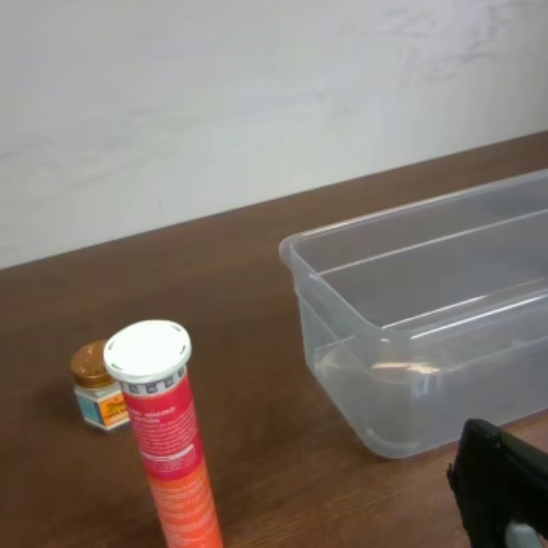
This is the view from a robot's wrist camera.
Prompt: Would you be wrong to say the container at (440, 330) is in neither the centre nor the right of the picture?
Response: yes

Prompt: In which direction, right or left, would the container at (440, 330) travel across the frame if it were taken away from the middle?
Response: right

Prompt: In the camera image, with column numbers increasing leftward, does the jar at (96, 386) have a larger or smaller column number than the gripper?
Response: larger

